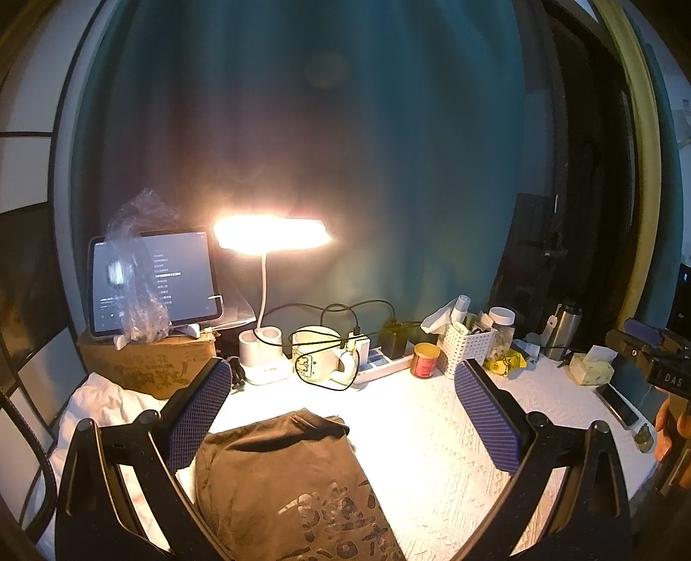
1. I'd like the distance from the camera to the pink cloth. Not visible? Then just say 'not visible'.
not visible
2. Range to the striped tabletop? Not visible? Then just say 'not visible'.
not visible
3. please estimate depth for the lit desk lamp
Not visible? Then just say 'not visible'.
About 15.1 in from the camera.
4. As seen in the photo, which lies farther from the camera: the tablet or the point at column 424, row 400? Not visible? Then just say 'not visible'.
The point at column 424, row 400, it's more distant.
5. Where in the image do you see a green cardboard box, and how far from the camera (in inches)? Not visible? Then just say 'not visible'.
not visible
